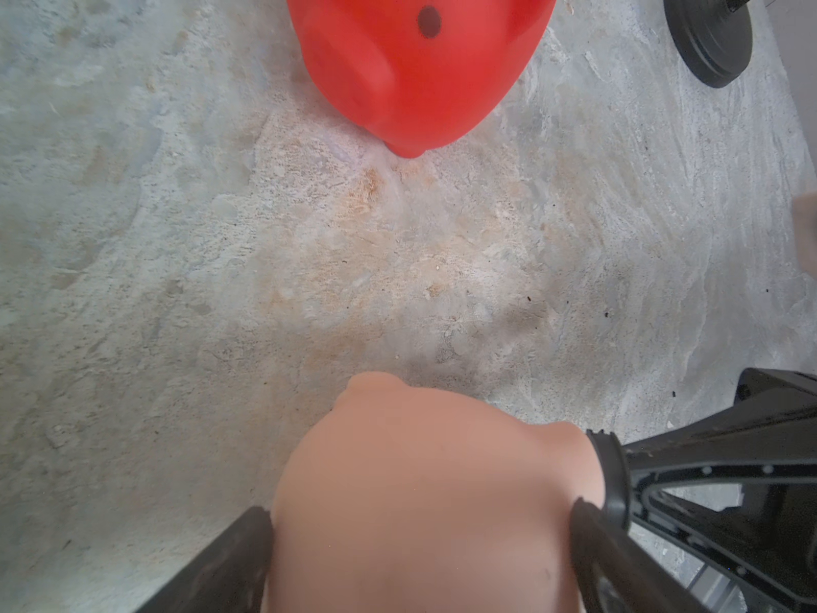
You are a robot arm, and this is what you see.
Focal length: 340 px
Pointing the fingers straight at the black stand at (708, 24) calls for a shift of 25.9cm to the right and 17.1cm up.
In the gripper's forward direction, the gap from the tips to the black stand at (708, 24) measures 32.6cm.
